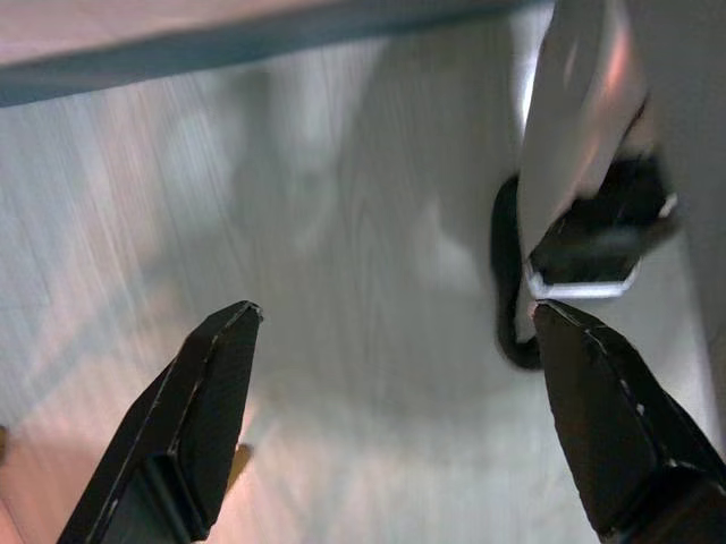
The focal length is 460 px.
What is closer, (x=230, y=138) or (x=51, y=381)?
(x=230, y=138)

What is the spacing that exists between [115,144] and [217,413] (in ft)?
1.638

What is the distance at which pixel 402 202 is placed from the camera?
463mm

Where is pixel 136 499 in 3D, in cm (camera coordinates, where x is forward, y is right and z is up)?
(6.3, -3.2, -3.1)

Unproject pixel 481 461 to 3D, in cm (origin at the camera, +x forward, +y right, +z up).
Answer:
(55.1, 13.6, -22.8)

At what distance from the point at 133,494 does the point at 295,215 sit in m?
0.428

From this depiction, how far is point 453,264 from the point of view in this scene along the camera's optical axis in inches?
18.84

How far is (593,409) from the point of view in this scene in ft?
0.271

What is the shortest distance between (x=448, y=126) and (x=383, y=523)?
49.1 centimetres

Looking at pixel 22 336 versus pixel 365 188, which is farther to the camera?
pixel 22 336

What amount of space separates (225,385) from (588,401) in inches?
2.62

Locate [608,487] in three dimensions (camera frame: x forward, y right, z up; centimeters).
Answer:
(7.7, 4.1, -3.7)

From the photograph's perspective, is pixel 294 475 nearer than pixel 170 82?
No

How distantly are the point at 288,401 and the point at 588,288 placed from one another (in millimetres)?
383

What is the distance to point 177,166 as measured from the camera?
48.1 cm

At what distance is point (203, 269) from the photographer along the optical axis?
511 millimetres

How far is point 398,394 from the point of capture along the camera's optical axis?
0.534 metres

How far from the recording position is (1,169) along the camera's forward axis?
513 mm

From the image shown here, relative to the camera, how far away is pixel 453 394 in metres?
0.527

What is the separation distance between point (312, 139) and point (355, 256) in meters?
0.125

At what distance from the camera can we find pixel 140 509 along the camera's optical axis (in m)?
0.064
